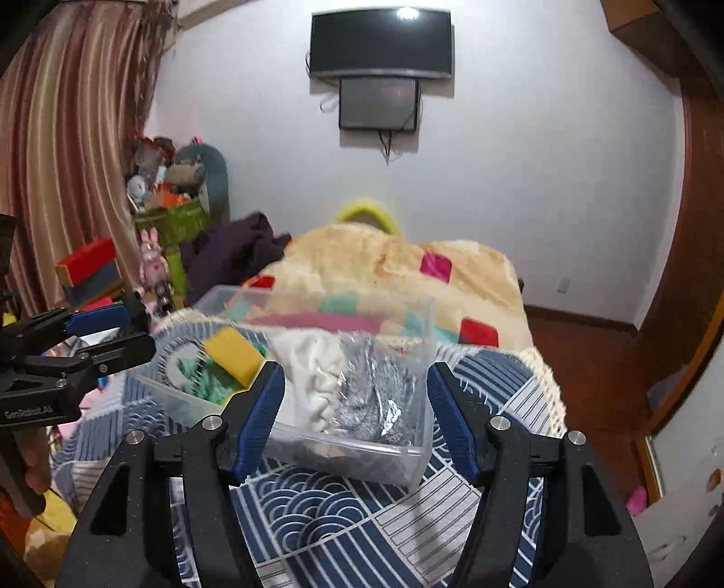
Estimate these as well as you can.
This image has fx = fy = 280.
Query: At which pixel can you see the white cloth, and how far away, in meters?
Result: (312,380), 0.185 m
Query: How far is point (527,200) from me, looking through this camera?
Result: about 1.237 m
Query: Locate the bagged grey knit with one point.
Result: (376,389)
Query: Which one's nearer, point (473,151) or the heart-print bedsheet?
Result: not visible
